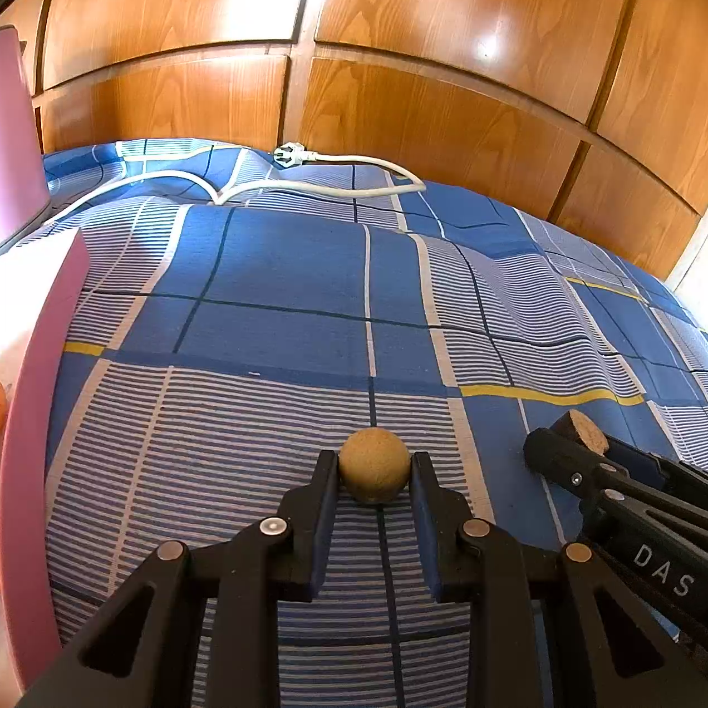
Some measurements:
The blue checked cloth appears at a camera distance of 156 mm.
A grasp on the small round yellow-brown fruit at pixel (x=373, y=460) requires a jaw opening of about 24 mm.
